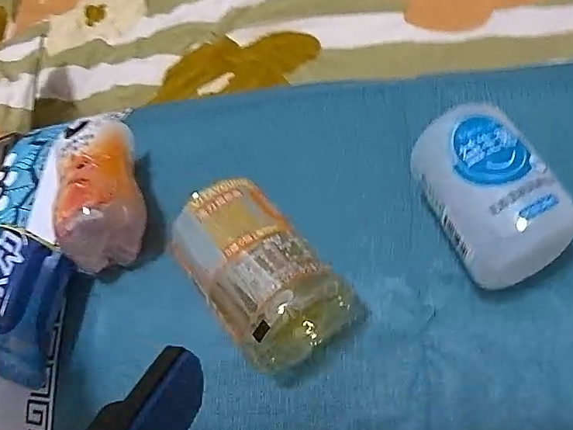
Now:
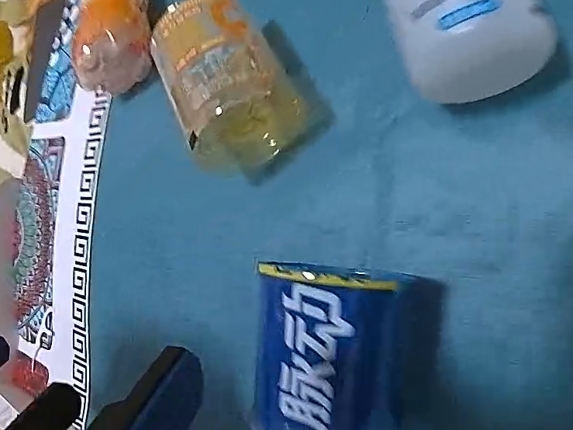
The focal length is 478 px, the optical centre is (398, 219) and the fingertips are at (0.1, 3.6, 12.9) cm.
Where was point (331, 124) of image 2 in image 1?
[369, 320]
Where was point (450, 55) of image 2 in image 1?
[524, 242]
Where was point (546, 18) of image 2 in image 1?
out of view
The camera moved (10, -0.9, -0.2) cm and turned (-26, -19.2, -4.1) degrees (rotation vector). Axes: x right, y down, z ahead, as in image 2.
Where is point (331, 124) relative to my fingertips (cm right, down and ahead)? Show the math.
Match in image 1: (369, 320)
Lens distortion: small
Corrected for the turn = (369, 320) rotated by (26, 19.2, 4.1) degrees = (537, 101)
Disparity in x = 537 - 331 = 206 px
Pixels from centre = 537 - 398 = 139 px
Depth = (focal length * move right - pixels from centre * move ahead) / disparity = (478 * 10 - 139 * (-0.2)) / 206 = (4780 - (-27.8)) / 206 = 4807.8 / 206 = 23.3 cm
Right of the camera = (x - centre x) * depth / focal length = (331 - 398) * 23.3 / 478 = -3.3 cm
Down from the camera = (y - centre y) * depth / focal length = (124 - 219) * 23.3 / 478 = -4.6 cm
From the fingertips = (right, down, depth) - fingertips = (-3.3, -4.6, 23.3) - (0.1, 3.6, 12.9) = (-3.4, -8.2, 10.4) cm
Between the fingers? no
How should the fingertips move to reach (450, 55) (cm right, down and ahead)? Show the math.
Match in image 1: (524, 242)
Lens distortion: small
Corrected for the turn = (524, 242) rotated by (26, 19.2, 4.1) degrees = (752, 14)
Disparity in x = 752 - 450 = 302 px
Pixels from centre = 752 - 398 = 354 px
Depth = (focal length * move right - pixels from centre * move ahead) / disparity = (478 * 10 - 354 * (-0.2)) / 302 = (4780 - (-70.8)) / 302 = 4850.8 / 302 = 16.1 cm
Right of the camera ≈ 1.9 cm
Down from the camera ≈ -5.8 cm
From the fingertips = (right, down, depth) - fingertips = (1.9, -5.8, 16.1) - (0.1, 3.6, 12.9) = (1.8, -9.4, 3.2) cm
Between the fingers? no
